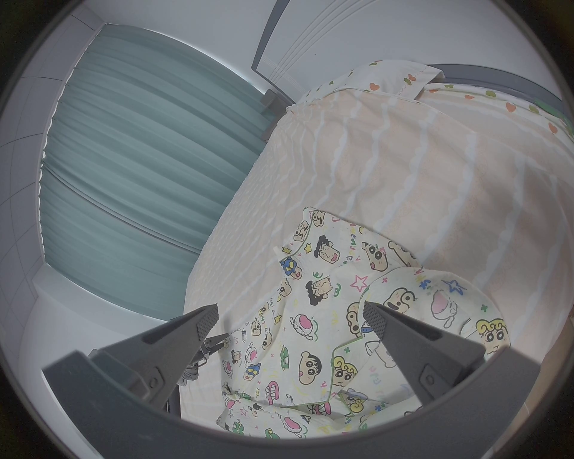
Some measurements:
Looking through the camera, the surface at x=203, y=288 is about 87.8 centimeters away.
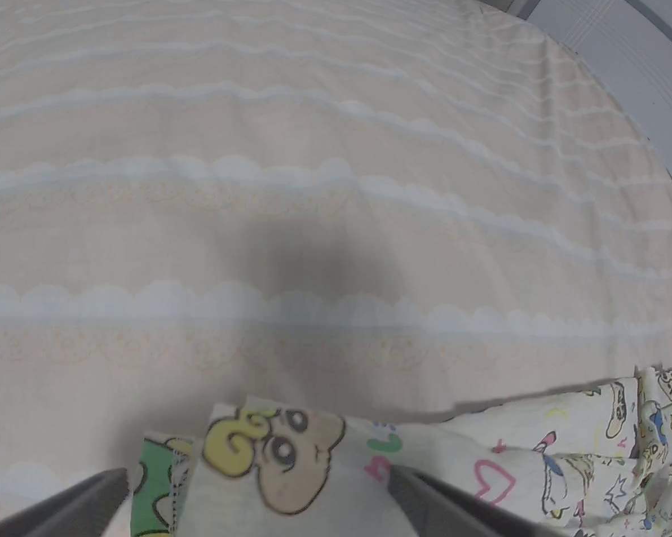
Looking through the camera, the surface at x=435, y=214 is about 18.4 centimeters away.
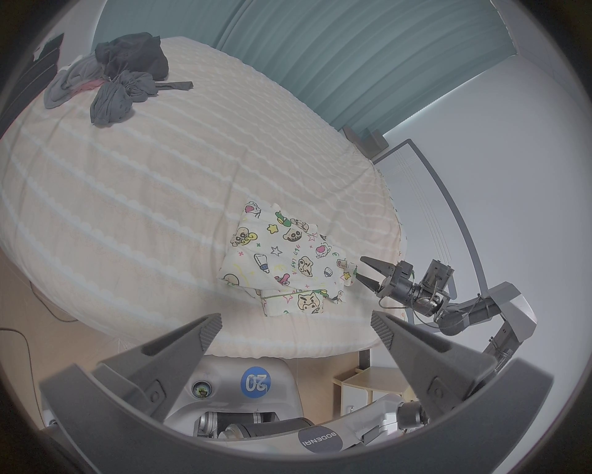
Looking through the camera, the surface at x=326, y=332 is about 36.9 centimeters away.
